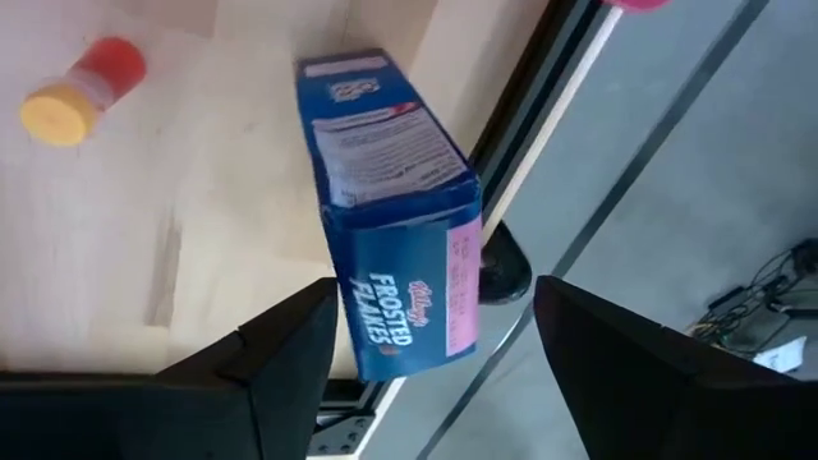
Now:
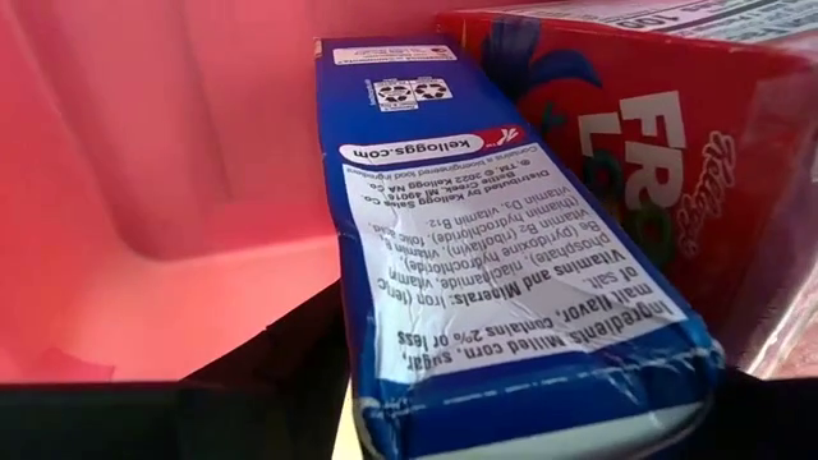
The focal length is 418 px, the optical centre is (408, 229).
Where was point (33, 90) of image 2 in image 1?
out of view
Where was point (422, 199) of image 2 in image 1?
moved
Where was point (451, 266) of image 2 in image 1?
moved
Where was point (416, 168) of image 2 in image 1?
moved
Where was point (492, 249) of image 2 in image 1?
moved
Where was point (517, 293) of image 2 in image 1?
moved
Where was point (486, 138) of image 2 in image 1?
moved
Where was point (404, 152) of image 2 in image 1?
moved
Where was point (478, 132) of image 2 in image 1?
moved
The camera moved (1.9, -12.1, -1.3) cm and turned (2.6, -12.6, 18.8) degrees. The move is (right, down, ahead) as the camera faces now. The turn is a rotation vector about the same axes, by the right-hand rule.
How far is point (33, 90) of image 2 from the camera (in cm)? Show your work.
Same point in image 1: out of view, so can't triangulate
Depth ≈ 12.9 cm
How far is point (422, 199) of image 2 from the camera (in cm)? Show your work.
Same point in image 1: it moved, so can't triangulate
Depth ≈ 7.5 cm
